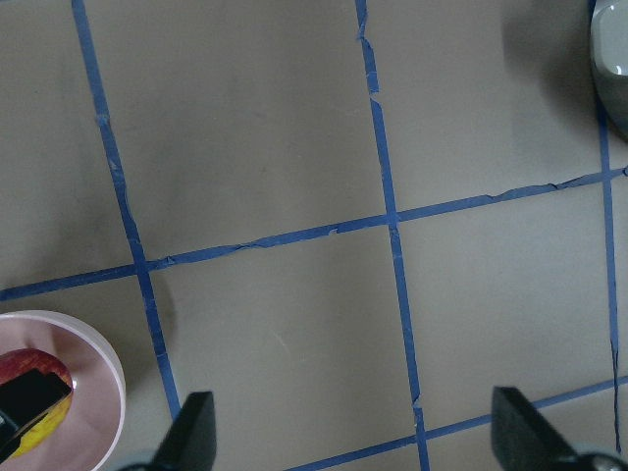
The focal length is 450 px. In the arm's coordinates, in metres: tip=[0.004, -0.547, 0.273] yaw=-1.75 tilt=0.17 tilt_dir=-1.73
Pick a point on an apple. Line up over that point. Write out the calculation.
Apple: at (16, 362)
Spot straight below the gripper: (282, 272)
Error right in the picture ≈ -0.212 m
Error up in the picture ≈ -0.055 m
Picture right, in the arm's axes = (cos(yaw), sin(yaw)) = (cos(-1.75), sin(-1.75)) = (-0.178, -0.984)
Picture up, in the arm's axes = (-sin(yaw), cos(yaw)) = (0.984, -0.178)
Move = error right · picture right + error up · picture up = -0.212 · (-0.178, -0.984) + (-0.055) · (0.984, -0.178) = (-0.016, 0.218) m
Target = tip + move = (0.004, -0.547) + (-0.016, 0.218) = (-0.012, -0.329) m
Distance to move = √((-0.016)² + 0.218²) = 0.219 m
Lined up to begin with (within 0.02 m)? 0.219 ≥ 0.02, so no
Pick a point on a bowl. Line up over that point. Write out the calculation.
Bowl: at (85, 437)
Spot straight below the gripper: (282, 272)
Error right in the picture ≈ -0.178 m
Error up in the picture ≈ -0.139 m
Picture right, in the arm's axes = (cos(yaw), sin(yaw)) = (cos(-1.75), sin(-1.75)) = (-0.178, -0.984)
Picture up, in the arm's axes = (-sin(yaw), cos(yaw)) = (0.984, -0.178)
Move = error right · picture right + error up · picture up = -0.178 · (-0.178, -0.984) + (-0.139) · (0.984, -0.178) = (-0.105, 0.200) m
Target = tip + move = (0.004, -0.547) + (-0.105, 0.200) = (-0.101, -0.347) m
Distance to move = √((-0.105)² + 0.200²) = 0.226 m
Lined up to begin with (within 0.02 m)? 0.226 ≥ 0.02, so no
